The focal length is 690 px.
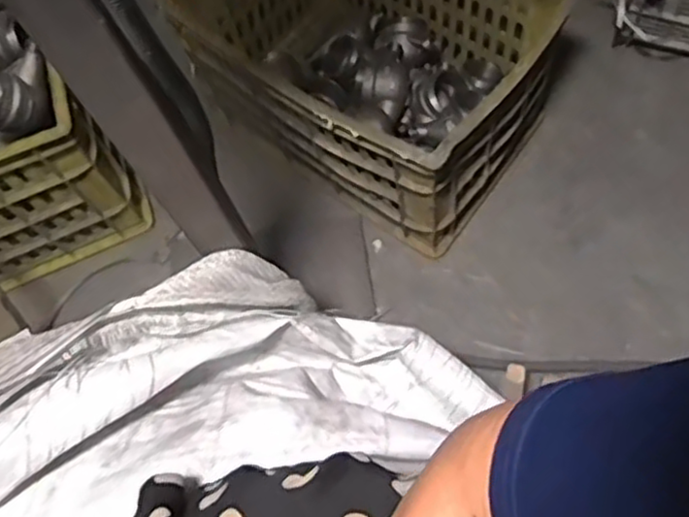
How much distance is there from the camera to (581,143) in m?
1.141

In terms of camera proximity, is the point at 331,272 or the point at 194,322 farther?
the point at 331,272

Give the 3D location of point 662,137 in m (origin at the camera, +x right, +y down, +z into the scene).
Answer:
(0.553, -0.211, 1.131)

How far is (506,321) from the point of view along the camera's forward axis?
1.034 metres

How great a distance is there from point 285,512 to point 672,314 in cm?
78.5

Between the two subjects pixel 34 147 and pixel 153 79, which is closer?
pixel 153 79

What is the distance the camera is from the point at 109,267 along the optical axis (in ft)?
3.722

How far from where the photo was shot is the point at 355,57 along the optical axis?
1110 mm

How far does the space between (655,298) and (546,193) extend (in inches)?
9.18

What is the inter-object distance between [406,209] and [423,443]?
0.382m

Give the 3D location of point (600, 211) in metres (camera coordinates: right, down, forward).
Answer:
(0.416, -0.079, 1.087)

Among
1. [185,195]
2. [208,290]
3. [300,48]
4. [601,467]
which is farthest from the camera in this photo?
[300,48]

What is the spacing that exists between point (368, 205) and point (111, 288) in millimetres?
418

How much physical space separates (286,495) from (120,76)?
0.903 ft

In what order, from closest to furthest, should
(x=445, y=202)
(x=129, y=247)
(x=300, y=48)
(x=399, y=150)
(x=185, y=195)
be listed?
1. (x=185, y=195)
2. (x=399, y=150)
3. (x=445, y=202)
4. (x=129, y=247)
5. (x=300, y=48)

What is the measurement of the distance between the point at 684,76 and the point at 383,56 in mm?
563

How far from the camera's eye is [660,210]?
106.8 centimetres

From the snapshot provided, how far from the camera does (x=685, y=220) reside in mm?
1050

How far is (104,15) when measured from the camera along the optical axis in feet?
1.271

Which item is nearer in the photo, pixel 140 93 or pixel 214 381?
pixel 140 93

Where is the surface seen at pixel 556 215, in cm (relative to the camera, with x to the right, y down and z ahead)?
(34.8, -7.4, 110.3)

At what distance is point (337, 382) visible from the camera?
818 mm

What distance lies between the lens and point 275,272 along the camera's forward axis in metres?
0.774
